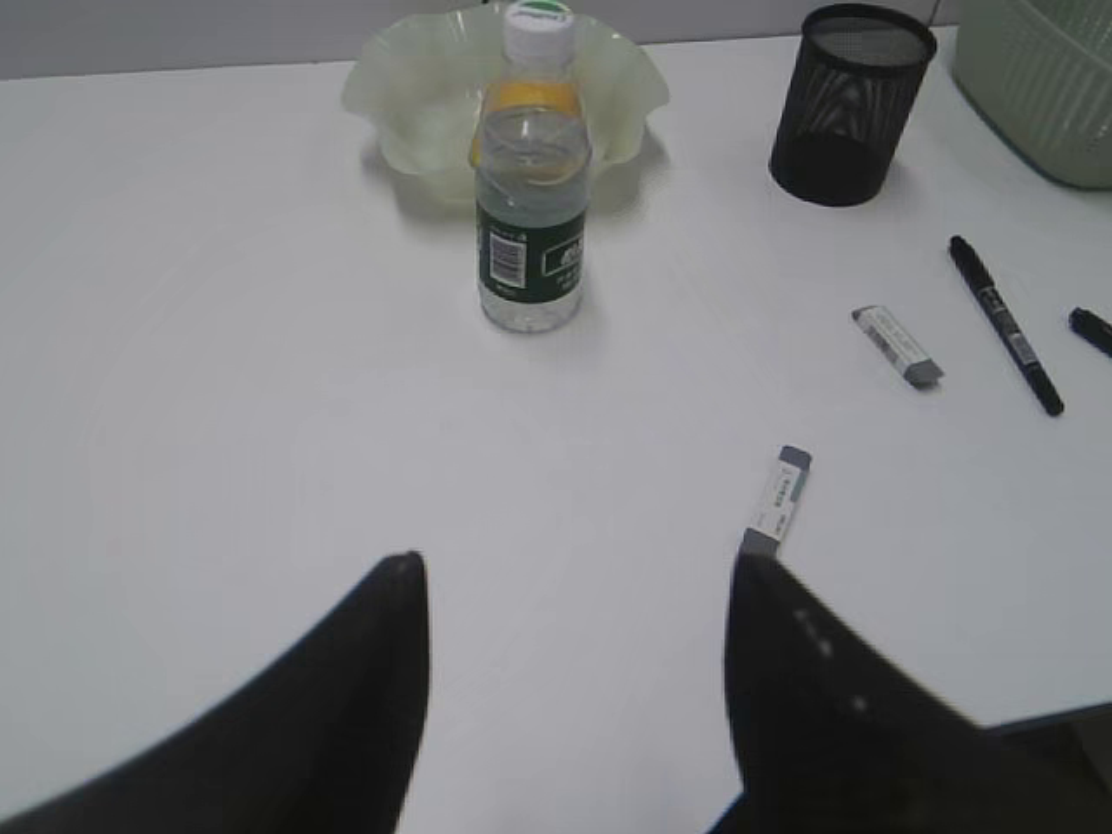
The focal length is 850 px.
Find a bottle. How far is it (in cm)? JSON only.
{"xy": [530, 139], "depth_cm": 40.3}
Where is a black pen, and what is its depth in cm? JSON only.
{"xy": [970, 268], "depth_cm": 52.5}
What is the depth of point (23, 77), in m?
0.640
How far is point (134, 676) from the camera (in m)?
0.353
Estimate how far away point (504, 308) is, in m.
0.475
